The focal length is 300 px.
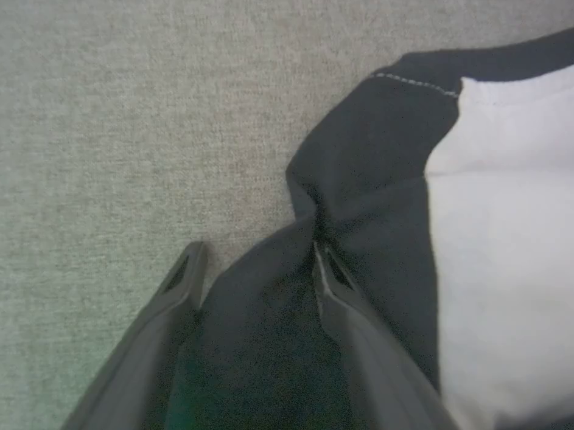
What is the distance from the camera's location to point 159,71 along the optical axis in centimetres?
10.2

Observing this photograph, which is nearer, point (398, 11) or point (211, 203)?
point (211, 203)

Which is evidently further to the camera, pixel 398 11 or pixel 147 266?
pixel 398 11

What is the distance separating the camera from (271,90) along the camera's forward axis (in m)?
0.106

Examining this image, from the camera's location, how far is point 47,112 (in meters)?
0.096

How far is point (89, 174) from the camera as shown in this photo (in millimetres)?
94

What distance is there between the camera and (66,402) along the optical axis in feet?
0.279

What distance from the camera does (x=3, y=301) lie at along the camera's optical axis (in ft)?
0.282

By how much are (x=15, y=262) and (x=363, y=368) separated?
0.106 m

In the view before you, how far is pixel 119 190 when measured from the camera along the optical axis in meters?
0.094

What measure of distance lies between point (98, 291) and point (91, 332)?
0.50 inches

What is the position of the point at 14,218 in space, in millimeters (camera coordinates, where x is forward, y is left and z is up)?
(89, 88, -1)

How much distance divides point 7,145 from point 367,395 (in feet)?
0.426

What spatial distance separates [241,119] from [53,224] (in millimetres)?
70

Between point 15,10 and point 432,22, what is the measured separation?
0.163 m

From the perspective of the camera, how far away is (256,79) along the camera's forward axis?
106 millimetres

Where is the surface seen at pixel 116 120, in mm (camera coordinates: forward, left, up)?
(98, 58, 32)

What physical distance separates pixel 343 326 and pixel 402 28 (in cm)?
11.4

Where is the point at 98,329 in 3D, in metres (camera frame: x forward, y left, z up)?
(0.088, 0.058, -0.035)

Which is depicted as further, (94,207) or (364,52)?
(364,52)

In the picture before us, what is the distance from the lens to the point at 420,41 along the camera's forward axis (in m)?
0.117
